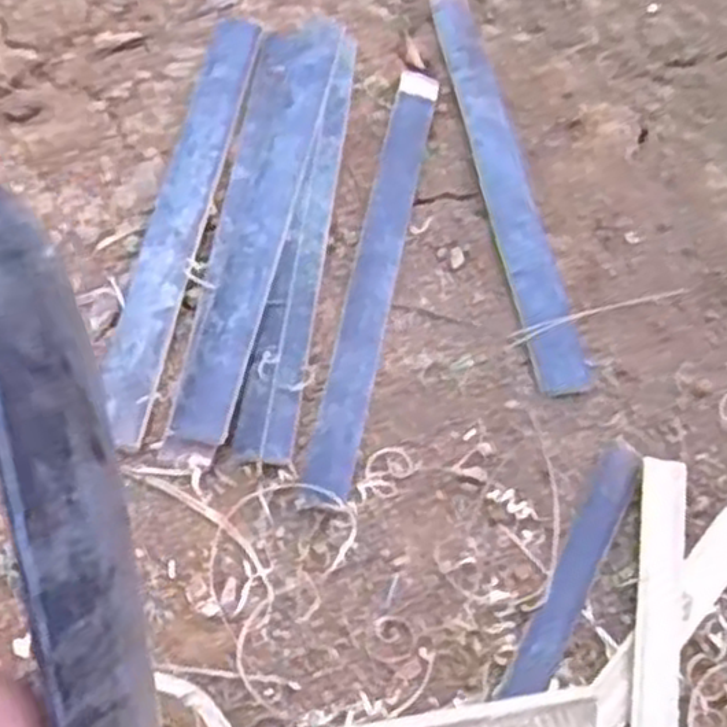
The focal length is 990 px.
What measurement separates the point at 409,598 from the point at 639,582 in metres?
0.130

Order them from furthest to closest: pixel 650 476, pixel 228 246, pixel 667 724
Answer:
pixel 228 246 → pixel 650 476 → pixel 667 724

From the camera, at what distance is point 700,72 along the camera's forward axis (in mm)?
771

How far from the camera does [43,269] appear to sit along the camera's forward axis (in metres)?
0.238

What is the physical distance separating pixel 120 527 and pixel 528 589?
351 millimetres

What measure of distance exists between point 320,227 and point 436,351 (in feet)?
0.387

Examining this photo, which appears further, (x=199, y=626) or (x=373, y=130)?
(x=373, y=130)

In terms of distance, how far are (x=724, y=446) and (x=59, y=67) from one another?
1.830ft

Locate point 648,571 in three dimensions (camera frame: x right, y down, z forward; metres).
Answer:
(0.160, 0.116, 0.556)

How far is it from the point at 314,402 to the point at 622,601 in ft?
0.697

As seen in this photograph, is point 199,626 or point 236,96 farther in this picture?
point 236,96

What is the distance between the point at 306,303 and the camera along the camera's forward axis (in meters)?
0.634

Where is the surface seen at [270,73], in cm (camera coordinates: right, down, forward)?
(-6.8, -21.4, 72.8)

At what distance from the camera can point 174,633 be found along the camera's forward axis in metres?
0.545

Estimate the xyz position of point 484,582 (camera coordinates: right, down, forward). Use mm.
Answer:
(68, 123, 556)

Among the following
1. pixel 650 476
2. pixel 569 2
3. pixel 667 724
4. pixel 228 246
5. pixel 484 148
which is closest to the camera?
pixel 667 724

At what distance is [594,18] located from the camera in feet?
2.598

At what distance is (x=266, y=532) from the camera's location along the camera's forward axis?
1.876 feet

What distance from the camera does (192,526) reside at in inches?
22.51

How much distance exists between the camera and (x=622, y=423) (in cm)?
61.5

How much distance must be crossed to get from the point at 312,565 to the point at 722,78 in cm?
50.2

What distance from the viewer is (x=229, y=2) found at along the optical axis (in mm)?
797
